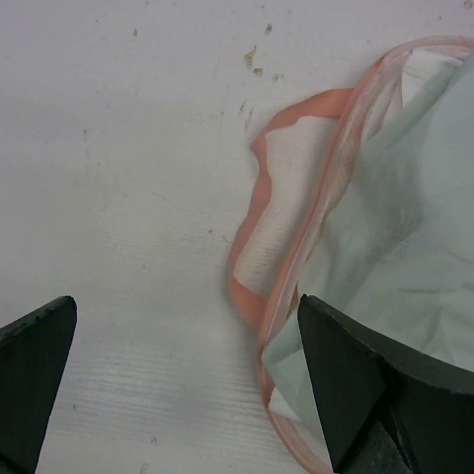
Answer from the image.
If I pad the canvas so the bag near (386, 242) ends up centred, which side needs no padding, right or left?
left

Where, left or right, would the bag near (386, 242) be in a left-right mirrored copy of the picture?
left

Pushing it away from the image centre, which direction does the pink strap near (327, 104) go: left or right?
right

